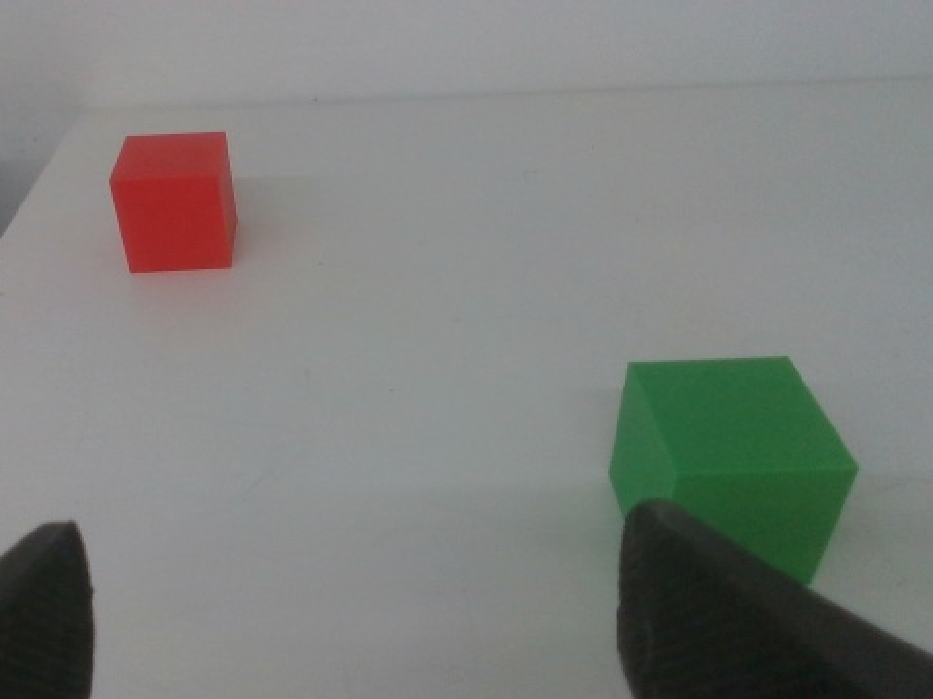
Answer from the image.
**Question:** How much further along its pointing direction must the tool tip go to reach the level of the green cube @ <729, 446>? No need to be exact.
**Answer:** 118mm

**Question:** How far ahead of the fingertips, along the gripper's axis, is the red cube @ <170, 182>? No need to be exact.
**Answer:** 307mm

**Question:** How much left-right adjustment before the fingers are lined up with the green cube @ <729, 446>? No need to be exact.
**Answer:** right: 106mm

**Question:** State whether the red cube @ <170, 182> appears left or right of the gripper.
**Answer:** left

